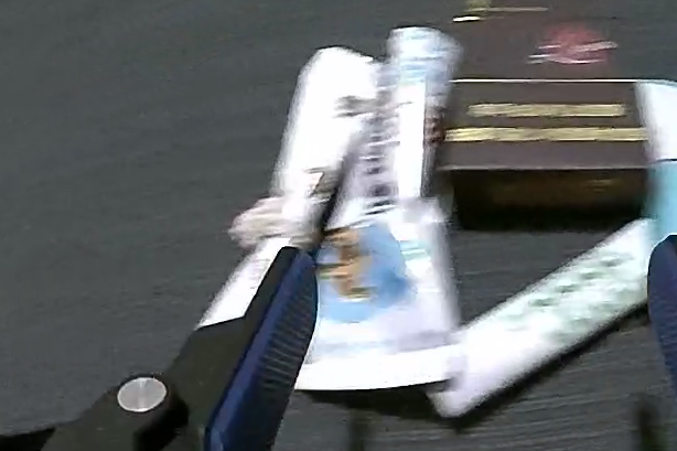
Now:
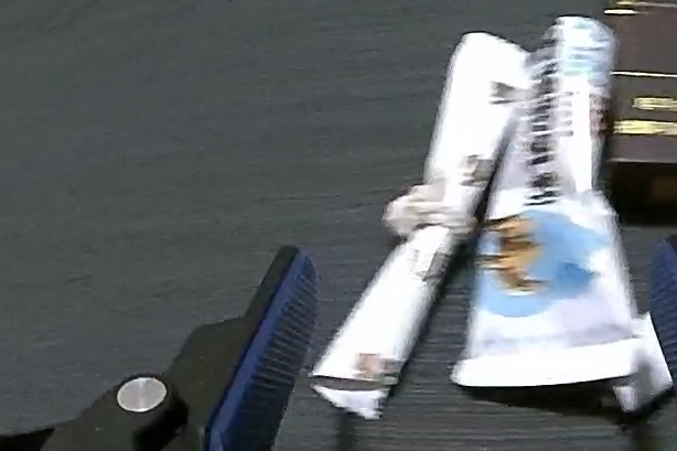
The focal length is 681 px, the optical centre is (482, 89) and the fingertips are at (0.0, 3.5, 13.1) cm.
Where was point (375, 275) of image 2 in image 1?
[224, 285]
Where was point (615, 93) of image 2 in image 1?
[452, 101]
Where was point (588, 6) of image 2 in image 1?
[441, 14]
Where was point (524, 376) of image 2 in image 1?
[356, 380]
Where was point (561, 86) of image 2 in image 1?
[395, 97]
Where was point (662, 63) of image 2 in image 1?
[505, 68]
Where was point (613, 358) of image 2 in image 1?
[431, 364]
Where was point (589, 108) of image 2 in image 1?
[422, 117]
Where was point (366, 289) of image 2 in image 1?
[214, 299]
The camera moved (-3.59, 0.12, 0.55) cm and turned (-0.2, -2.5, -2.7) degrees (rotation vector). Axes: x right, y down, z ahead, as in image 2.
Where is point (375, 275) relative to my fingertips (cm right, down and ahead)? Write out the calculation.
In image 1: (224, 285)
Lens distortion: too large to triangulate
Depth by eye ≈ 17.1 cm
Right of the camera ≈ -2.8 cm
Down from the camera ≈ 4.8 cm
Offset = (right, down, depth) − fingertips = (-2.8, 4.8, 17.1) − (0.0, 3.5, 13.1) = (-2.8, 1.3, 4.0) cm
Is that point where the fingertips would close? no
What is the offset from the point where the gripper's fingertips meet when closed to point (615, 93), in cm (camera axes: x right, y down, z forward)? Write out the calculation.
In image 1: (452, 101)
Lens distortion: small
Corrected for the turn = (452, 101) rotated by (0.2, 2.5, 2.7) degrees = (481, 98)
Disparity in x = 481 − 615 = -134 px
Pixels from centre = 481 − 482 = -1 px
Depth = (focal length × move right − pixels from centre × move ahead) ÷ disparity = (681 × (-3.59) − (-1) × 0.55) ÷ (-134) = (-2444.79 − (-0.55)) ÷ (-134) = -2444.24 ÷ (-134) = 18.2 cm
Right of the camera = (x − centre x) × depth ÷ focal length = (615 − 482) × 18.2 ÷ 681 = 3.6 cm
Down from the camera = (y − centre y) × depth ÷ focal length = (93 − 89) × 18.2 ÷ 681 = 0.1 cm
Offset = (right, down, depth) − fingertips = (3.6, 0.1, 18.2) − (0.0, 3.5, 13.1) = (3.6, -3.4, 5.1) cm
Is that point where the fingertips would close? no
